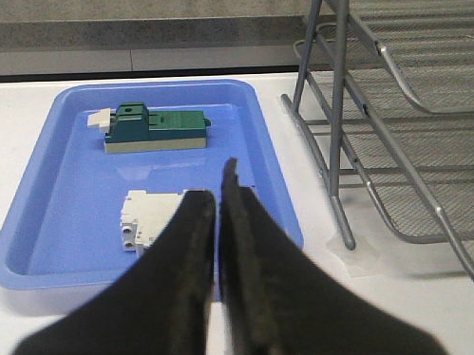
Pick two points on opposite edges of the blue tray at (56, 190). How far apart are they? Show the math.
True size: about 26.8 cm
Opposite edges: (13, 200), (274, 149)
Apparent size = sqrt((274 - 13)^2 + (200 - 149)^2) = 266 px
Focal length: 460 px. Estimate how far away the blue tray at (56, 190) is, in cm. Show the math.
Depth = focal length * true size / apparent size = 460 * 26.8 / 266 = 46.3 cm
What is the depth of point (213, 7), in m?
0.714
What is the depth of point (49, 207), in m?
0.470
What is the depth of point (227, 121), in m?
0.611
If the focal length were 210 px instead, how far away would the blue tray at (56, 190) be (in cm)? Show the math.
Depth = focal length * true size / apparent size = 210 * 26.8 / 266 = 21.2 cm
